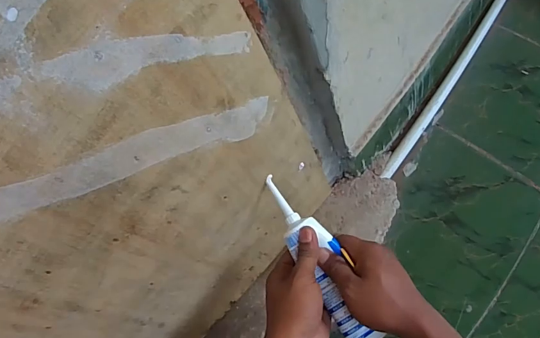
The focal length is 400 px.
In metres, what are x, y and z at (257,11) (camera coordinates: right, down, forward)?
(-0.010, -0.138, 0.328)

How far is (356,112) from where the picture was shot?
0.53 meters

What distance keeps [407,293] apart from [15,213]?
0.35 meters

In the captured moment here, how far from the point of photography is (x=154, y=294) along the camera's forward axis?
42.7cm

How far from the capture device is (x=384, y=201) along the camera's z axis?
0.63m

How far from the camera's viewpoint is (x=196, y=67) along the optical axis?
0.973ft

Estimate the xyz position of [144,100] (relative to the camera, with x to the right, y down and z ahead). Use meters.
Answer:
(-0.092, -0.050, 0.278)

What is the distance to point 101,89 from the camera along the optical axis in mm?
244

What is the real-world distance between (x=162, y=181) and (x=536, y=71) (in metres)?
0.72

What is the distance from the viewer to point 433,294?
1.867 feet

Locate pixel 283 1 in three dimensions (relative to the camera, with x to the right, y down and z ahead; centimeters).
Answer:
(1.3, -15.0, 33.3)

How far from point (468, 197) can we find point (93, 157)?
572mm

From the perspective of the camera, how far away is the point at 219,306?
58.3 centimetres

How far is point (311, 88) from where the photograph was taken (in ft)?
1.50

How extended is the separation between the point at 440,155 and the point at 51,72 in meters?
0.61

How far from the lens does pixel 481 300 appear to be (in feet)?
1.75
